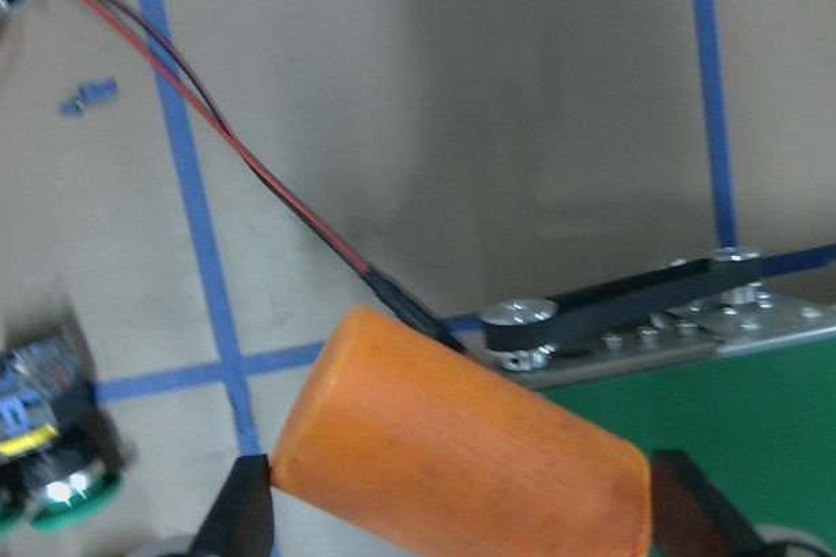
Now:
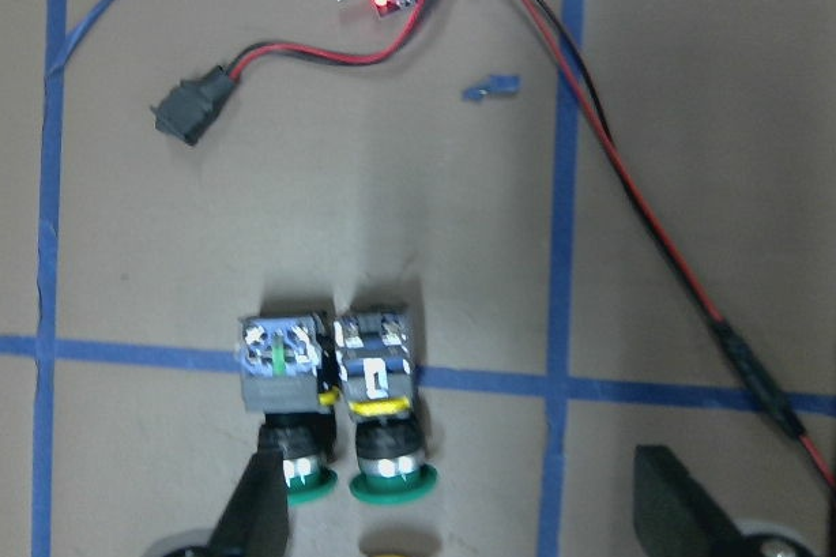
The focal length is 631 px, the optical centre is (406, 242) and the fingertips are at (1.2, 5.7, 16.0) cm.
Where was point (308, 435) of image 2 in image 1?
out of view
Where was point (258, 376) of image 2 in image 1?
out of view
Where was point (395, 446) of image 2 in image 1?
[57, 471]
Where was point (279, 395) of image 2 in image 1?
out of view
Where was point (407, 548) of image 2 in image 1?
[116, 551]
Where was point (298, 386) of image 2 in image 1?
out of view
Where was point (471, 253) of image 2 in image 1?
[114, 264]
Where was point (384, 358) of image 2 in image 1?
[16, 394]
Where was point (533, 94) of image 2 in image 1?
[133, 94]
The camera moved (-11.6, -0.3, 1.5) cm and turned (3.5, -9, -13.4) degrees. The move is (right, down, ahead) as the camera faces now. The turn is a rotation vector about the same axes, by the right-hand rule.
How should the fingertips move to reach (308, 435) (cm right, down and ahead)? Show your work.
Match in image 1: out of view, so can't triangulate
Depth ≈ 26.9 cm
Right of the camera = (x - centre x) × depth / focal length = (308 - 406) × 26.9 / 631 = -4.2 cm
Down from the camera = (y - centre y) × depth / focal length = (435 - 242) × 26.9 / 631 = 8.2 cm
Offset = (right, down, depth) - fingertips = (-4.2, 8.2, 26.9) - (1.2, 5.7, 16.0) = (-5.4, 2.5, 10.9) cm
Is that point where the fingertips would close? no
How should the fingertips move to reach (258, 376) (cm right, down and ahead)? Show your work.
Match in image 1: out of view, so can't triangulate
Depth ≈ 26.6 cm
Right of the camera = (x - centre x) × depth / focal length = (258 - 406) × 26.6 / 631 = -6.2 cm
Down from the camera = (y - centre y) × depth / focal length = (376 - 242) × 26.6 / 631 = 5.6 cm
Offset = (right, down, depth) - fingertips = (-6.2, 5.6, 26.6) - (1.2, 5.7, 16.0) = (-7.4, -0.1, 10.6) cm
Is that point where the fingertips would close? no
